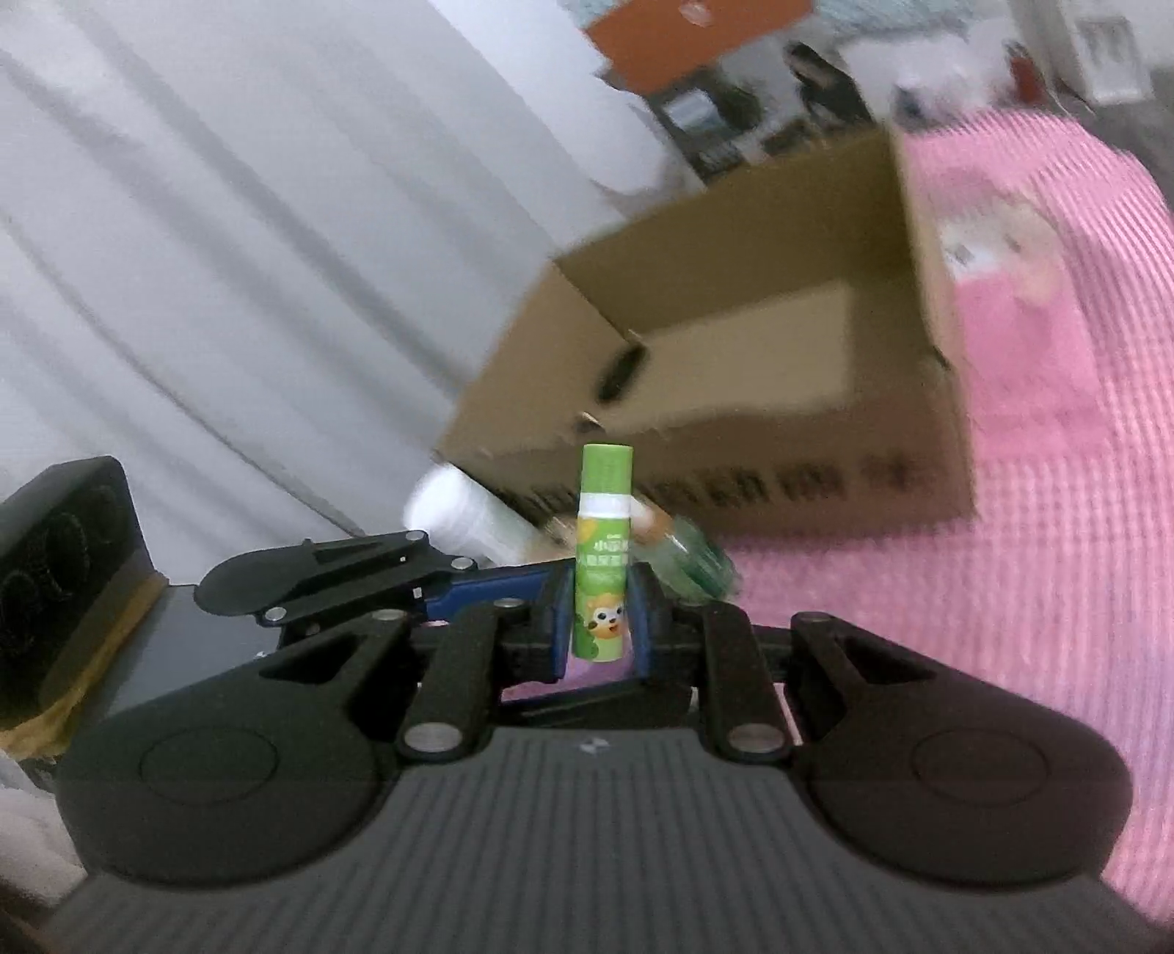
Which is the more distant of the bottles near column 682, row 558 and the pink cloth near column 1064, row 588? bottles
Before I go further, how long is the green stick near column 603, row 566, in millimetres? 49
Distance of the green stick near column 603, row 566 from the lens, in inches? 4.6
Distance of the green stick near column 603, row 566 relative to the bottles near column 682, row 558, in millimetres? 151
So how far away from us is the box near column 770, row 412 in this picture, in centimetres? 19.1
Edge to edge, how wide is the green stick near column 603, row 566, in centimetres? 1.2
